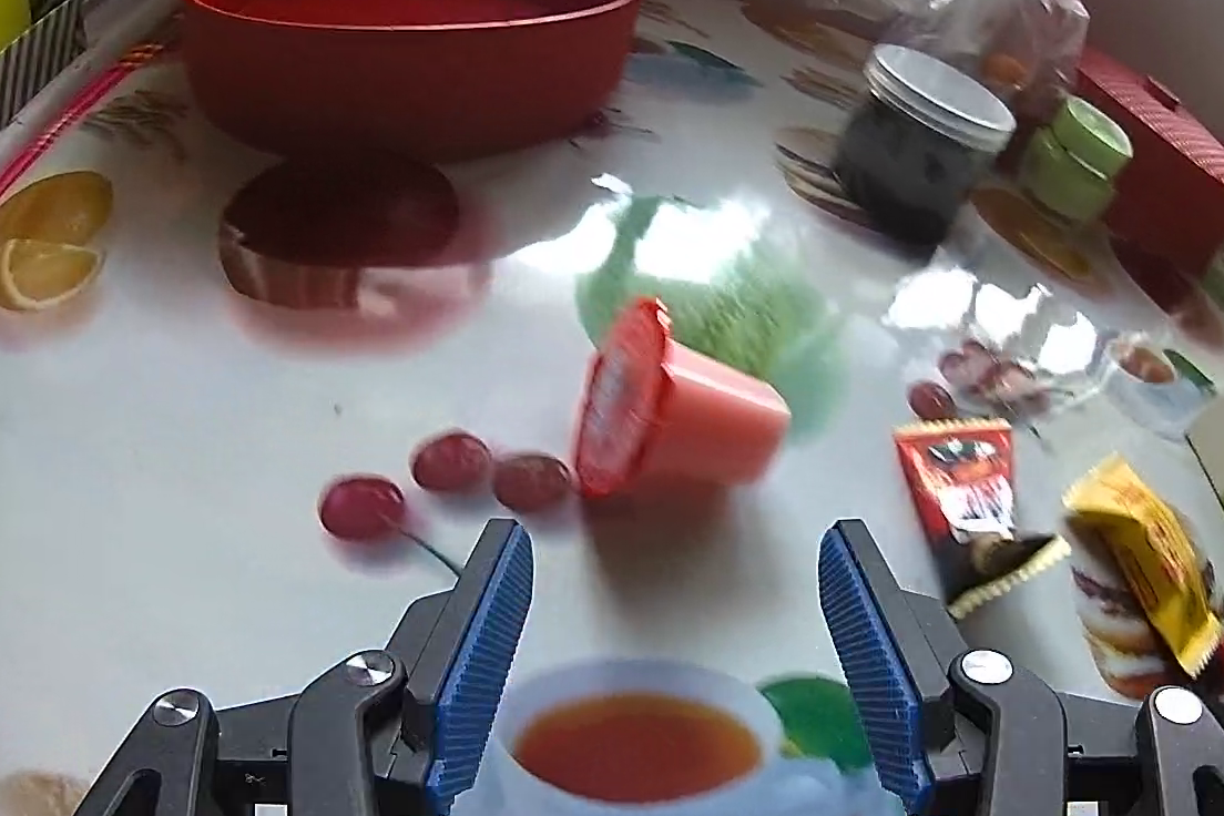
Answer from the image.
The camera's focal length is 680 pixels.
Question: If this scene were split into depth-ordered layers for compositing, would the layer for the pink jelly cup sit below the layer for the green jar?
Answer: no

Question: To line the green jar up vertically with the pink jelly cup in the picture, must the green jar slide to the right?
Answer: no

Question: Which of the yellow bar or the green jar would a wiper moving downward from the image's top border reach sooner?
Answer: the green jar

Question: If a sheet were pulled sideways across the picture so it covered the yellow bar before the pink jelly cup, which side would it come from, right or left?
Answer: right

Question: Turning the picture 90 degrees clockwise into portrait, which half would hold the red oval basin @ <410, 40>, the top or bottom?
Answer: top

